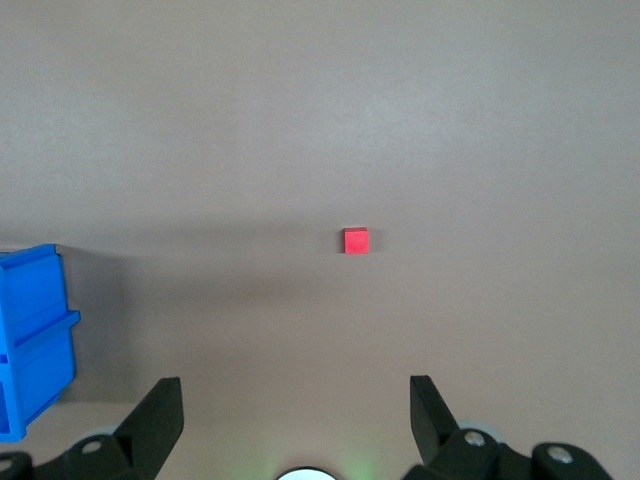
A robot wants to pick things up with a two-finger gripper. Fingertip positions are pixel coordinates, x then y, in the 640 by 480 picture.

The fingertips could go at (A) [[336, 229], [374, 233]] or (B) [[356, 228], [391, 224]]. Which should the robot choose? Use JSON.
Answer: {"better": "A", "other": "finger_hits_object"}

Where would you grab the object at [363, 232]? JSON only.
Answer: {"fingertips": [[338, 239], [372, 237]]}

